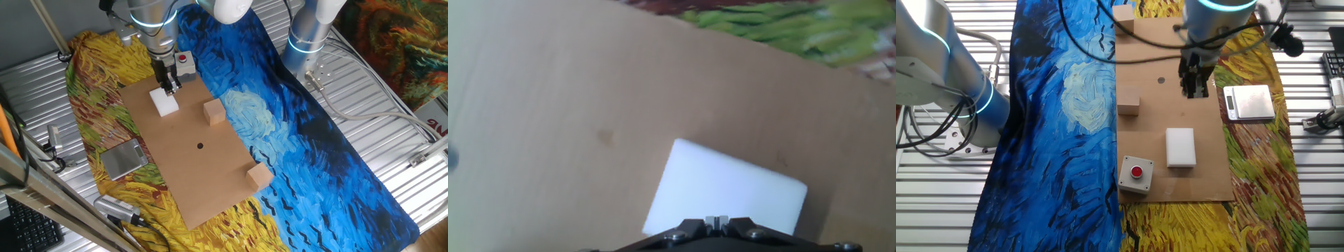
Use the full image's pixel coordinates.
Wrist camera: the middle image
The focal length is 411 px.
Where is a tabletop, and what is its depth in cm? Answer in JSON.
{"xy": [567, 105], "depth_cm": 31.7}
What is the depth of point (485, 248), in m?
0.31
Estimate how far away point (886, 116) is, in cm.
32.4
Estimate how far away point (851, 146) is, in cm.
32.2
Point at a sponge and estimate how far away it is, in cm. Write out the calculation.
Pixel: (726, 187)
Endpoints: (659, 185), (793, 232)
Size in pixels = √((793 - 659)² + (232 - 185)²) = 142 px
True size ≈ 9.9 cm
Distance from the camera = focal length · true size / size in pixels = 411 · 9.9 / 142 = 28.7 cm
